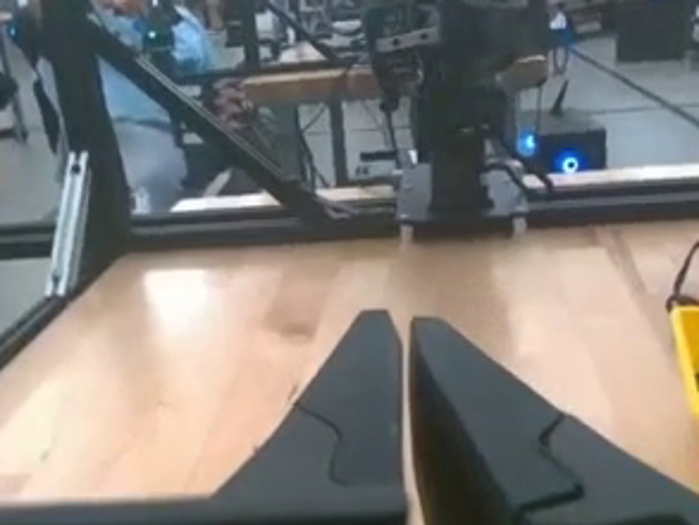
The distance from the camera to pixel <132, 366> is 0.556 metres.
As far as I can tell, pixel <650, 173> is 0.872 metres from the camera.
A straight line from pixel <254, 428> to pixel <132, 366> would be 0.136 metres long.
Pixel <84, 411> and pixel <650, 173> are 0.660 metres apart.
A string stretched from pixel <635, 351> to pixel <94, 32> would measure 0.554 metres.
The distance from the camera to pixel <84, 411> is 0.504 metres.
The image puts pixel <254, 428> at a depth of 0.466 metres.
Out of pixel <94, 32> and pixel <659, 459>, the one further from the camera is pixel <94, 32>.
